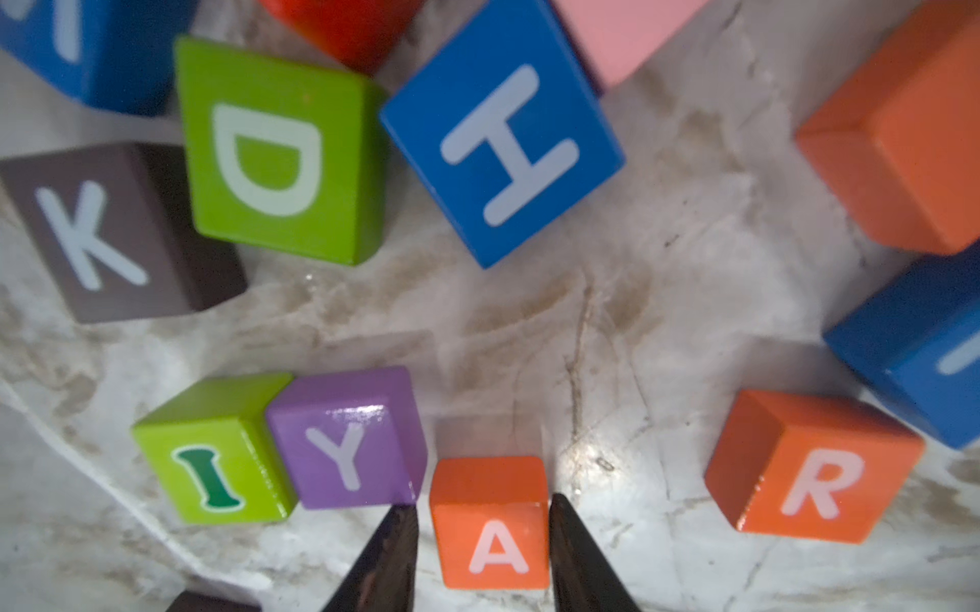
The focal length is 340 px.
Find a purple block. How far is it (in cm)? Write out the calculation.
Pixel: (345, 426)
Edges: (339, 373), (354, 506)
Size in pixels = √((354 - 339)² + (506 - 373)²) = 134 px
Actual size ≈ 3.1 cm
Depth = focal length × actual size / size in pixels = 340 × 3.1 / 134 = 7.9 cm
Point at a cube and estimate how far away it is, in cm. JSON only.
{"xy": [287, 143], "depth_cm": 5.6}
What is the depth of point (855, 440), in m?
0.07
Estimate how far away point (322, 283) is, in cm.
8.0
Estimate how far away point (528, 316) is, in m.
0.08
